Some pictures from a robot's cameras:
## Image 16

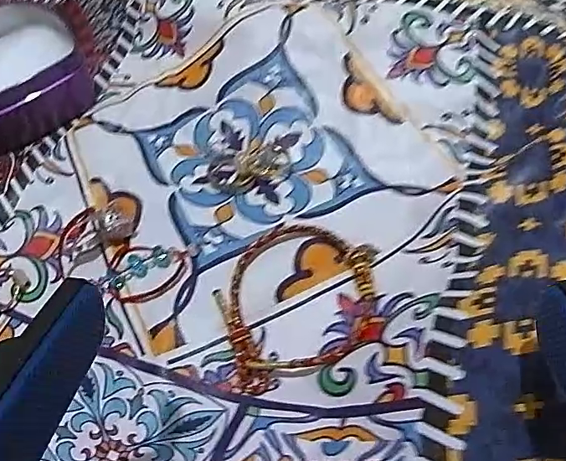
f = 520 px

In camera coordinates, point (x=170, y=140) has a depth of 23.7 centimetres.
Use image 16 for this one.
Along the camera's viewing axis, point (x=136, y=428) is 16.0 centimetres out.
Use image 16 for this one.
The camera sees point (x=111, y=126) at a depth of 24.0 centimetres.
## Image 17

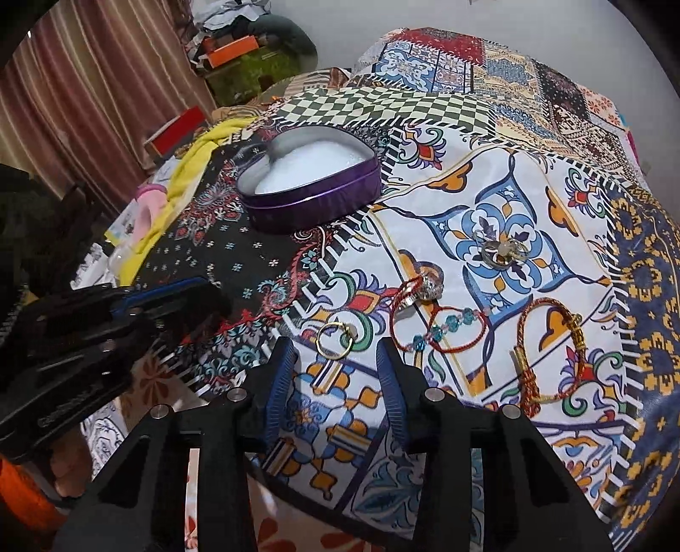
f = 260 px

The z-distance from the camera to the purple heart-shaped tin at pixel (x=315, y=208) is 16.4 centimetres.
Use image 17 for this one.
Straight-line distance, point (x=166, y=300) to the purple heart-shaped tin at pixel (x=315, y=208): 10.4 centimetres.
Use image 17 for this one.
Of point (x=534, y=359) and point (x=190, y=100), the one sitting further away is point (x=190, y=100).
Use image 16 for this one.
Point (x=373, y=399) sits 15.1 centimetres from the camera.
